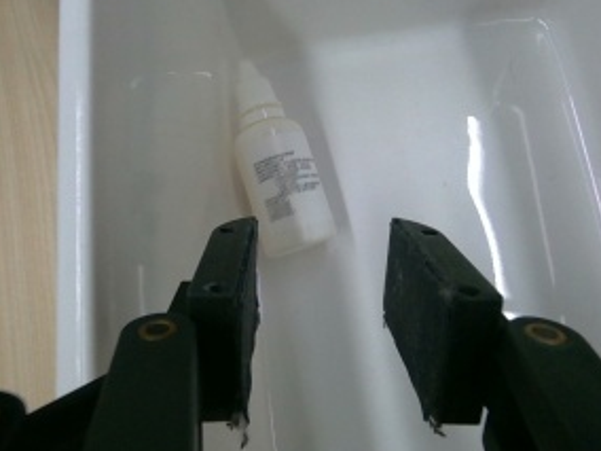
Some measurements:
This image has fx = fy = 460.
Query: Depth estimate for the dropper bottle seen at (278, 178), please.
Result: The camera is 19 cm from the dropper bottle seen at (278, 178).
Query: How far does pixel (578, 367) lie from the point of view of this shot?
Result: The depth is 6 cm.
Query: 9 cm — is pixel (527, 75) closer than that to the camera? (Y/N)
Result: N
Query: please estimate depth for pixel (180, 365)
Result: It's 6 cm away.
